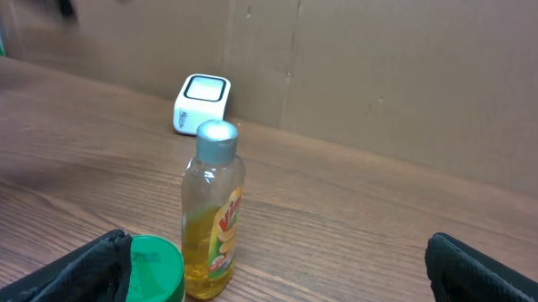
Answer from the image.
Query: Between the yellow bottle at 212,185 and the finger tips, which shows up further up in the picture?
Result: The yellow bottle at 212,185.
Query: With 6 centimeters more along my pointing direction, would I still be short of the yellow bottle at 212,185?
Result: Yes.
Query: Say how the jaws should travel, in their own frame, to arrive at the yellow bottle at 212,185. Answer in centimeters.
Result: Left 5.6 centimeters, down 5.3 centimeters, forward 11.5 centimeters.
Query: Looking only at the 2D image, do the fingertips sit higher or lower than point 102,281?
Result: Higher.
